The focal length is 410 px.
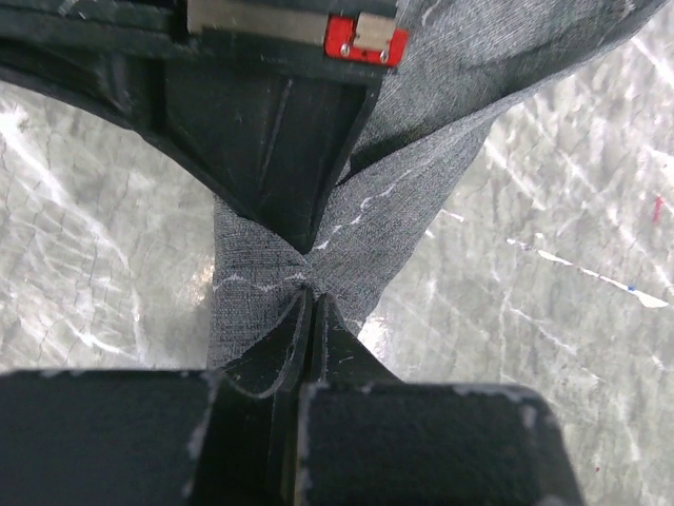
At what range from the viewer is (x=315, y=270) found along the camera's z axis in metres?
0.165

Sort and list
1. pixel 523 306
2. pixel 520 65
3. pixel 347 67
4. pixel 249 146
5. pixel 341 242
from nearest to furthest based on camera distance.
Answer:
pixel 347 67 < pixel 249 146 < pixel 341 242 < pixel 520 65 < pixel 523 306

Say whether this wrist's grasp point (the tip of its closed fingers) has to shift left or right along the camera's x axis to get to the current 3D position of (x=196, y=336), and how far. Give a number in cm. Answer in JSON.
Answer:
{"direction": "left", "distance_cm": 5.6}

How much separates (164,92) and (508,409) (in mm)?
108

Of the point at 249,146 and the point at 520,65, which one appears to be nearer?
the point at 249,146

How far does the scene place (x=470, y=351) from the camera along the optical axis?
0.207 m

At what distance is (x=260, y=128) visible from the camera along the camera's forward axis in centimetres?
12.1

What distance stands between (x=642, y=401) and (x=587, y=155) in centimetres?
14.0

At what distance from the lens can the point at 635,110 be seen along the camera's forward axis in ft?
0.730

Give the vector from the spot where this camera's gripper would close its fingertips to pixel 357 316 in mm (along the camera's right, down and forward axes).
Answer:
(15, 9, 30)

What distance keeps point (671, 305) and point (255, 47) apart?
26.1 cm

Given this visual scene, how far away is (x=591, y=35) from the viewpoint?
198 millimetres

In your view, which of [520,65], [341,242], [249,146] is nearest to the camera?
[249,146]

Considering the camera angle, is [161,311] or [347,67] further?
[161,311]

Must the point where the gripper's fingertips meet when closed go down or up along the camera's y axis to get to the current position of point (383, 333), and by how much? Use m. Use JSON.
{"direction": "down", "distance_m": 0.020}

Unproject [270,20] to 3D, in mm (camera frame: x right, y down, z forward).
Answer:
(-13, -48, 84)

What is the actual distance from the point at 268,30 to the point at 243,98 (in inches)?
1.21

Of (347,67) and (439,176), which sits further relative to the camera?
(439,176)

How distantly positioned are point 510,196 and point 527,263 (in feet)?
0.116

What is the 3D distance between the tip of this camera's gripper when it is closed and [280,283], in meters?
0.016

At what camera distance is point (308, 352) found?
0.304 ft

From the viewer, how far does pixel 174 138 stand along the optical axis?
0.113 m

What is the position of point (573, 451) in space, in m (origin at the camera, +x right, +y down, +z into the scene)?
(0.128, 0.106, 0.220)

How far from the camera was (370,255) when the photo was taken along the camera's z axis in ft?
0.580

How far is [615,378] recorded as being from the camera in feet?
0.734

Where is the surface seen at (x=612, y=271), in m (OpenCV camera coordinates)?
(0.150, 0.009, 0.222)

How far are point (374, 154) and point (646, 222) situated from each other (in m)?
0.164
